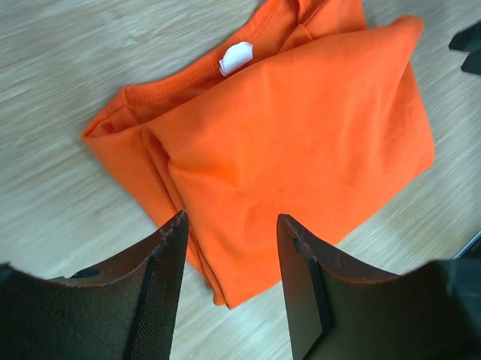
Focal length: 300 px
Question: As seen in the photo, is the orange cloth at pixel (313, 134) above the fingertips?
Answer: yes

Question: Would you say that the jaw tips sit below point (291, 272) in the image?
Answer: no

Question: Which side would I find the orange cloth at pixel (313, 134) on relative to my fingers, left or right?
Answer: right

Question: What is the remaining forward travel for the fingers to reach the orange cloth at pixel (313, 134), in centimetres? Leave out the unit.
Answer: 8.9

